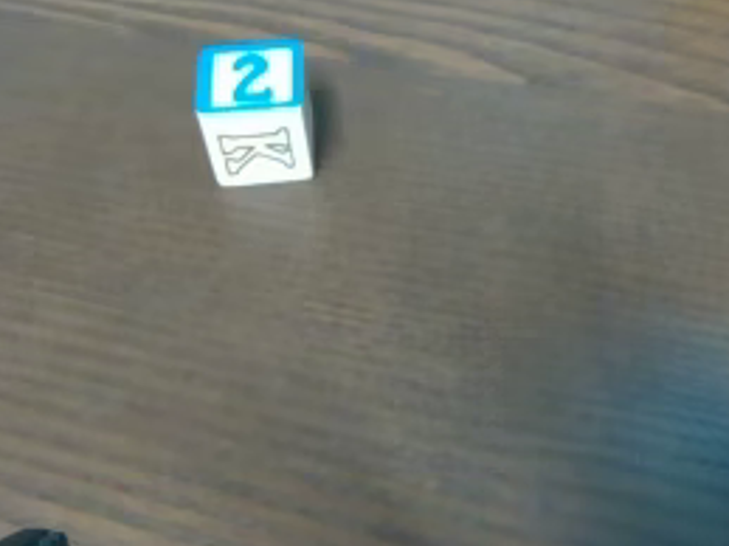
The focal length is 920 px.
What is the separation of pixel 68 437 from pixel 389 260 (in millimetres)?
94

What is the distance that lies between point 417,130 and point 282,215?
5.2 cm

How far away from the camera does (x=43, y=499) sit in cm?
22.8

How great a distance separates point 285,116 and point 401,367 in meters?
0.08

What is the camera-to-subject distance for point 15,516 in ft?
0.74

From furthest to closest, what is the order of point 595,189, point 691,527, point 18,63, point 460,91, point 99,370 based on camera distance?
1. point 18,63
2. point 460,91
3. point 595,189
4. point 99,370
5. point 691,527

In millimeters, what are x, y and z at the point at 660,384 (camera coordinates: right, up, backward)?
(77, -29, -230)

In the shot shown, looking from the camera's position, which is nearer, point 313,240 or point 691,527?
point 691,527

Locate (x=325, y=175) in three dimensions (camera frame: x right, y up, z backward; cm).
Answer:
(-1.1, 3.0, -28.3)

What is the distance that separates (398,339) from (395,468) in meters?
0.04

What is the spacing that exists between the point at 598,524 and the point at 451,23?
0.614 feet

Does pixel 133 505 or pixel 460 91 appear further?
pixel 460 91

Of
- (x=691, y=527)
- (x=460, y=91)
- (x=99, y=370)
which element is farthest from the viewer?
(x=460, y=91)

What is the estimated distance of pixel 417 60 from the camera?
31.2 centimetres

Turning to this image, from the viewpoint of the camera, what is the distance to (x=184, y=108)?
305 mm

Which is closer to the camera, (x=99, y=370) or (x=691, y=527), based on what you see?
(x=691, y=527)

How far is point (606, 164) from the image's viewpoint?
277 mm

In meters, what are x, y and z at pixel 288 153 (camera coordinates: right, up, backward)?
(-0.021, 0.035, -0.271)

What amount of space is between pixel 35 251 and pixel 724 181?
0.670 feet

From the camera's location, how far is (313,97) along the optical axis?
0.30 m

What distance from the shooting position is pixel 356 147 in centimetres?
28.9

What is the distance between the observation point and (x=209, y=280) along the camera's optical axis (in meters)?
0.26

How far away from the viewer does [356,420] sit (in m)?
0.23
